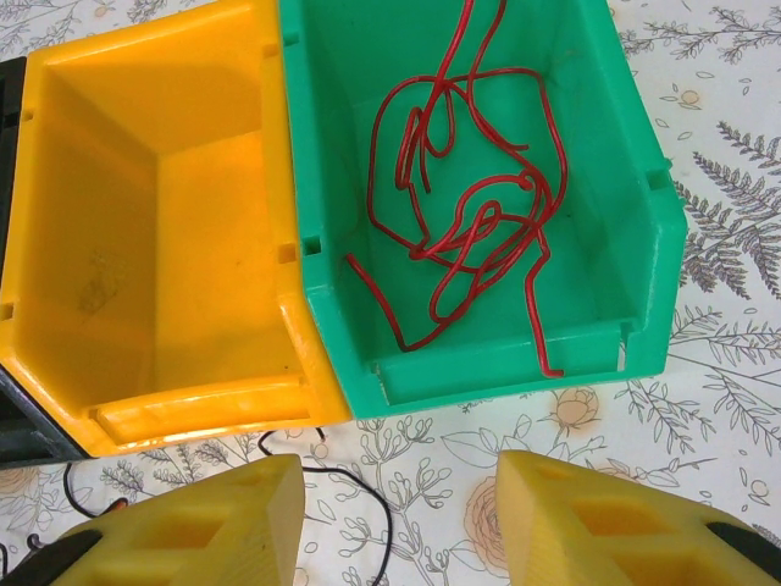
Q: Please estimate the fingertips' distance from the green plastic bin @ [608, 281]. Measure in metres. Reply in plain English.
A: The Euclidean distance from the gripper fingertips to the green plastic bin @ [608, 281] is 0.134 meters.
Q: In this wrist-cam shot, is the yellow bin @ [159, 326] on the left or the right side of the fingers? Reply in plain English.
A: Compared with the jaws, the yellow bin @ [159, 326] is off to the left.
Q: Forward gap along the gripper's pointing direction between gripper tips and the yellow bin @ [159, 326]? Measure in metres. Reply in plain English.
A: To be level with the yellow bin @ [159, 326], the gripper must still advance 0.151 meters.
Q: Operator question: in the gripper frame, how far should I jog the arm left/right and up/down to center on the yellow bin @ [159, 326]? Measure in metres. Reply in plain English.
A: Aligning the claw with the yellow bin @ [159, 326] in the tool frame takes 0.124 meters left and 0.050 meters down.
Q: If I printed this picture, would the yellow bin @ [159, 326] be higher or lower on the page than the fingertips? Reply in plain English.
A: The yellow bin @ [159, 326] is higher in the picture.
